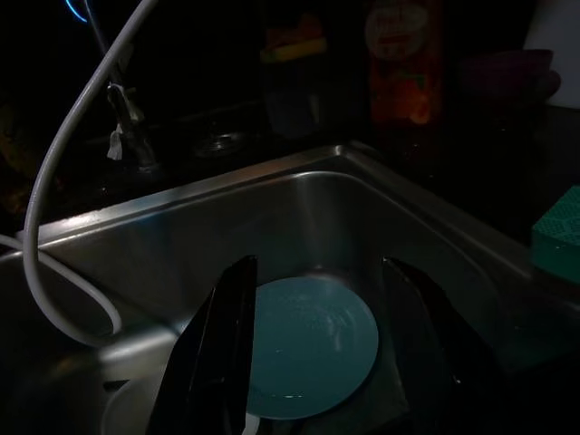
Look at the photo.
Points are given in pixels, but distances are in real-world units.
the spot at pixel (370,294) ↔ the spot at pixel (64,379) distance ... 40.7 cm
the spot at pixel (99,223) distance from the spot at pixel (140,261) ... 6.9 cm
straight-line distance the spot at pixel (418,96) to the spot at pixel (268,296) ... 32.7 cm
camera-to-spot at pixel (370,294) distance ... 48.0 cm
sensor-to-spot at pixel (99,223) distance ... 45.1 cm
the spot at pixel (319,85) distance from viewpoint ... 49.4 cm
